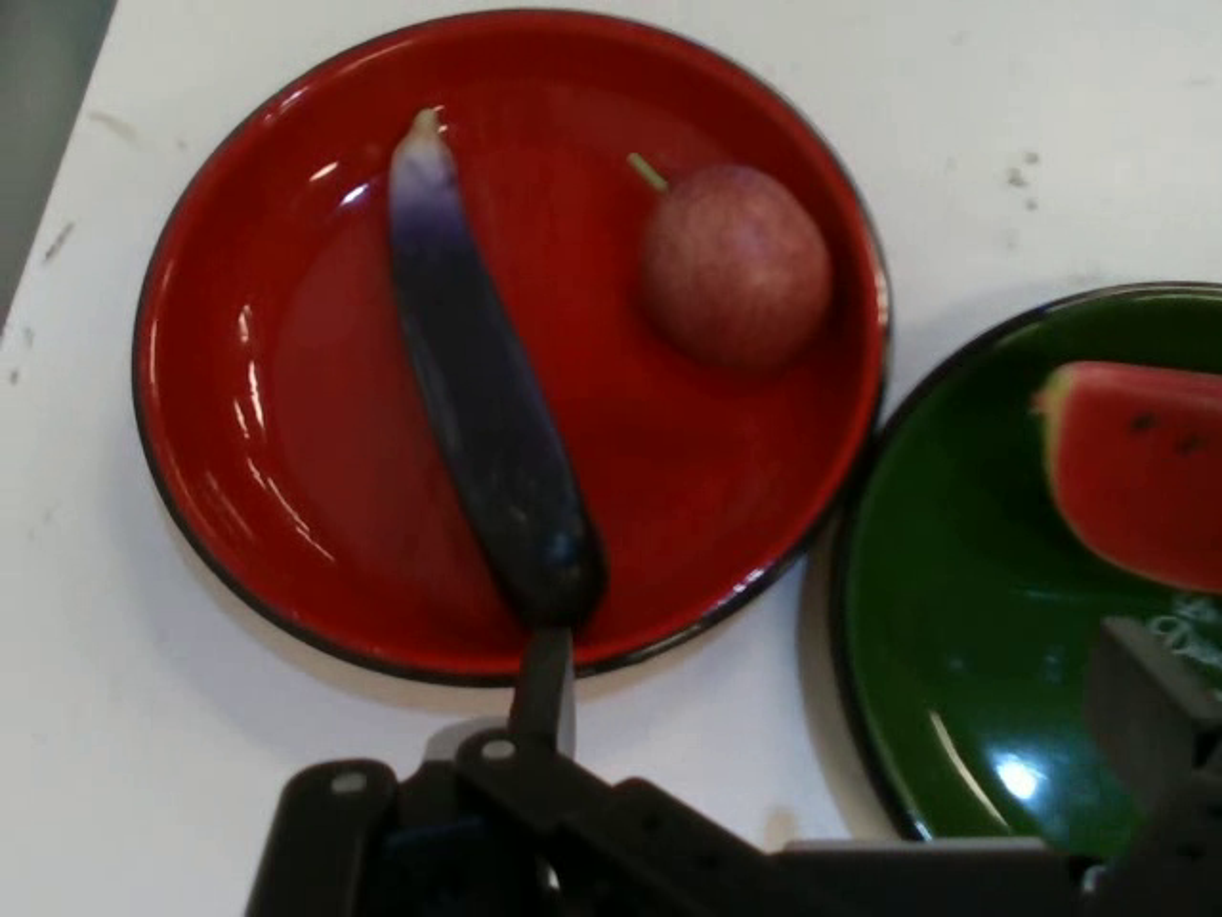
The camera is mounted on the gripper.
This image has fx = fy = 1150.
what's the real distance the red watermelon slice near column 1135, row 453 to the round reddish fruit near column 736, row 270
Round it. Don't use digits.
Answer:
Twelve centimetres.
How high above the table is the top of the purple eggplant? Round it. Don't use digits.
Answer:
Four centimetres.
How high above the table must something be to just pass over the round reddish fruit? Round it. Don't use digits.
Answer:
Six centimetres.
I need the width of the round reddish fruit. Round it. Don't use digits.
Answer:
Six centimetres.
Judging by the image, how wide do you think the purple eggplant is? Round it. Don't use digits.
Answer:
Three centimetres.
